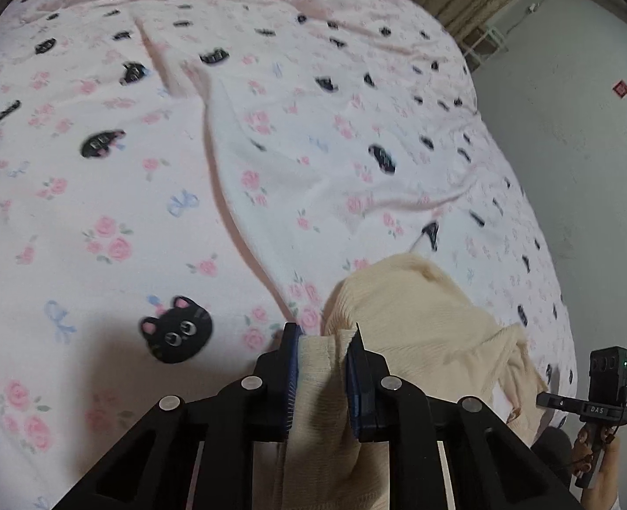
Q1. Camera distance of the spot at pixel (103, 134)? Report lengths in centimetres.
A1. about 12.4 cm

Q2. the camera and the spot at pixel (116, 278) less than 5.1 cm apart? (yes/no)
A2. no

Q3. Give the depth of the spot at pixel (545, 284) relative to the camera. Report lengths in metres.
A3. about 0.381 m

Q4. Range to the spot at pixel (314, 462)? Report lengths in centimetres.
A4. about 10.4 cm

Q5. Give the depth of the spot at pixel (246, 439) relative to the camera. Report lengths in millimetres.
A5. about 58 mm

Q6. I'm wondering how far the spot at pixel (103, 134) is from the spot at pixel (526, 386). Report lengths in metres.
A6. about 0.445 m

